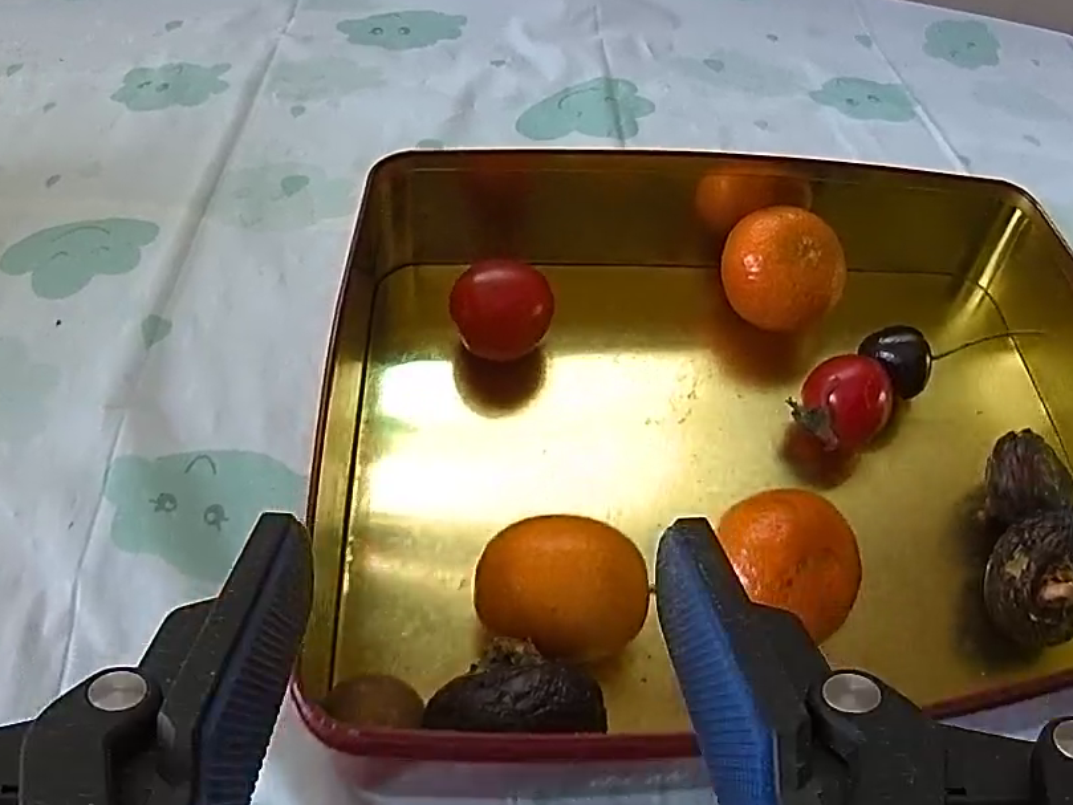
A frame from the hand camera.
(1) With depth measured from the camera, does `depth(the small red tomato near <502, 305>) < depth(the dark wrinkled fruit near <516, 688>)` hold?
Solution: no
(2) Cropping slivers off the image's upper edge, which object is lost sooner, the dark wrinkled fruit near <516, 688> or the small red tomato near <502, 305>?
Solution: the small red tomato
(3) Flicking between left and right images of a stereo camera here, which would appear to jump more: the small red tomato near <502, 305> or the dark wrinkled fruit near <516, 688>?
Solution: the dark wrinkled fruit
